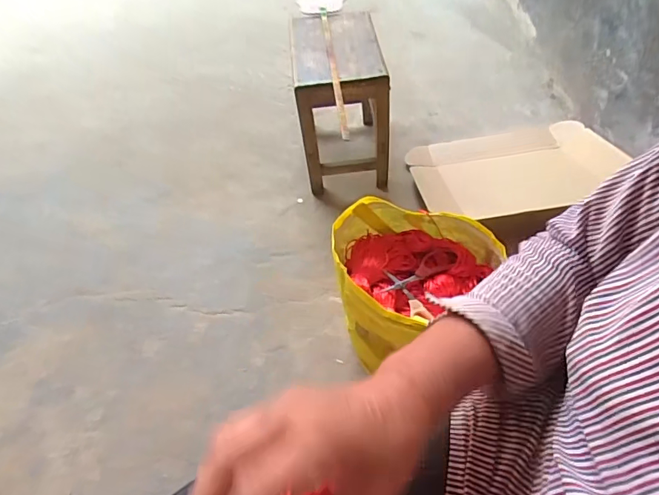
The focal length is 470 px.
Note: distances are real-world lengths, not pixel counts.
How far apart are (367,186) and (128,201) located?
0.56 meters

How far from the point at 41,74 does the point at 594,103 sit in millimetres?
1532

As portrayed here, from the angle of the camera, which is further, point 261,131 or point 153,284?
point 261,131

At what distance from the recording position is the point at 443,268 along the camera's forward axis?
29.38 inches

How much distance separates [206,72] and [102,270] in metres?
0.66

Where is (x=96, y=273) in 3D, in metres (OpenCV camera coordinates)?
(-0.495, 0.055, 1.016)

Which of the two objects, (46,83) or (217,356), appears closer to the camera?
(217,356)

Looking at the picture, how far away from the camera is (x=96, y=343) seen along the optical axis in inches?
36.46

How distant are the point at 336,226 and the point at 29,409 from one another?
644mm

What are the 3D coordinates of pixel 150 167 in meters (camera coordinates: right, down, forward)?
(-0.441, -0.199, 1.173)

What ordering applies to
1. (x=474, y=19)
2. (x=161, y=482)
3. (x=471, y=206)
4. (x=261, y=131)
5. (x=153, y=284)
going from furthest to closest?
(x=474, y=19) → (x=261, y=131) → (x=471, y=206) → (x=153, y=284) → (x=161, y=482)

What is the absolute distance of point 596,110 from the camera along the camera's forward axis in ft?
3.23

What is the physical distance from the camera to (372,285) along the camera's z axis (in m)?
0.75

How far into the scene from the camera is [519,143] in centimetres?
112.2

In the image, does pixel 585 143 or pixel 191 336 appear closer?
pixel 191 336

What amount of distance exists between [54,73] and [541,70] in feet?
4.64

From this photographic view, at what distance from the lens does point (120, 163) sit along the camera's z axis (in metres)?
1.17

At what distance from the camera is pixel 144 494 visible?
2.443 ft

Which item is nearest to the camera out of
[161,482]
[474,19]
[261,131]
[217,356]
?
[161,482]

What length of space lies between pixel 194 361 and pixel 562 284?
2.339 feet

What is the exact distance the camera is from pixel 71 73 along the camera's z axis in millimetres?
1431

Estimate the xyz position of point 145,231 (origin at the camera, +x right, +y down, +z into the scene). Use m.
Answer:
(-0.409, -0.036, 1.058)

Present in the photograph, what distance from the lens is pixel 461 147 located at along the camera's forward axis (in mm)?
1137
